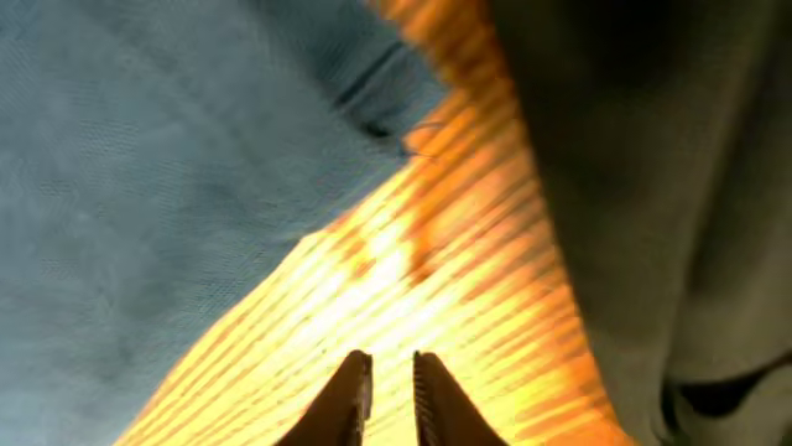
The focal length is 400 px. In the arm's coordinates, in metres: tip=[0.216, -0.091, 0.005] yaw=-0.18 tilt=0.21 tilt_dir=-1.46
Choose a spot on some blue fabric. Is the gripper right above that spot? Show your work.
Blue fabric: at (207, 117)
Spot straight below the gripper: (388, 315)
Gap right in the picture ≈ -0.034 m
Gap up in the picture ≈ 0.056 m
Picture right, in the arm's axes = (cos(yaw), sin(yaw)) = (cos(-0.18), sin(-0.18)) = (0.984, -0.179)
Picture up, in the arm's axes = (-sin(yaw), cos(yaw)) = (0.179, 0.984)
Move = gap right * picture right + gap up * picture up = -0.034 * (0.984, -0.179) + 0.056 * (0.179, 0.984) = (-0.023, 0.061) m
Target = tip + move = (0.216, -0.091) + (-0.023, 0.061) = (0.193, -0.030) m
Distance to move = sqrt((-0.023)^2 + 0.061^2) = 0.065 m
Lined up (within 0.02 m)? 0.065 >= 0.02, so no
